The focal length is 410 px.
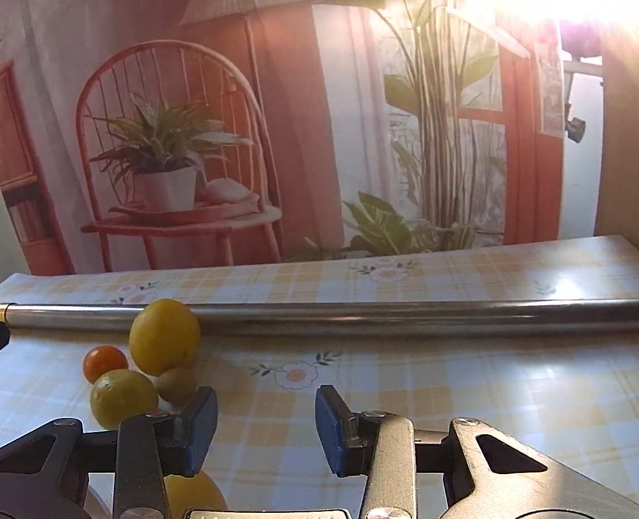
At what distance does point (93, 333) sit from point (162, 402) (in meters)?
0.15

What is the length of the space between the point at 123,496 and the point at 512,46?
693 mm

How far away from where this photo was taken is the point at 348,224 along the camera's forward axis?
0.74 metres

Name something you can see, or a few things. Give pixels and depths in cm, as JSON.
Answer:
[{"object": "pole", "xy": [398, 316], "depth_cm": 30.8}, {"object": "lemon", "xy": [164, 335], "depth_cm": 28.2}]

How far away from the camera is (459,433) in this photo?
0.08 metres

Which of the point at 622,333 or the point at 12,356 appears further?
the point at 12,356

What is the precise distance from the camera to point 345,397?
0.882 ft

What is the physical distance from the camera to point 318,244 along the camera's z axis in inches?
30.36

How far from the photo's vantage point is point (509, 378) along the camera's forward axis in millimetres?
261

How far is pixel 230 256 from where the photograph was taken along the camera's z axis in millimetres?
805

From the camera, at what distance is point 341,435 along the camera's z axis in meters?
0.10

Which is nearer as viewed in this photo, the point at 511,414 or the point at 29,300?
the point at 511,414

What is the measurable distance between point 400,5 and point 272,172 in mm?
363

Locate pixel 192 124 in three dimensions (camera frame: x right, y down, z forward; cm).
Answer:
(-22.0, -24.4, 69.8)

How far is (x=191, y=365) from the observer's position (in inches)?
11.62

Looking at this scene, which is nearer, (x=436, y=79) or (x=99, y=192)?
(x=436, y=79)

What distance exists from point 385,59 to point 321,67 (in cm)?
10.3

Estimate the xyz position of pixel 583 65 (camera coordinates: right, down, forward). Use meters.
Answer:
(0.553, -0.405, 0.669)
